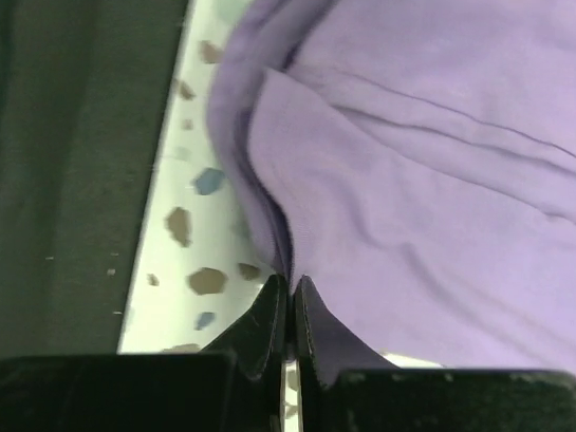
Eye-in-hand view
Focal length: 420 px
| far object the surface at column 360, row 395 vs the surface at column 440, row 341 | the surface at column 440, row 341 |
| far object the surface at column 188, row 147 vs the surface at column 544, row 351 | the surface at column 544, row 351 |
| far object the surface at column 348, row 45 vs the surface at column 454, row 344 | the surface at column 454, row 344 |
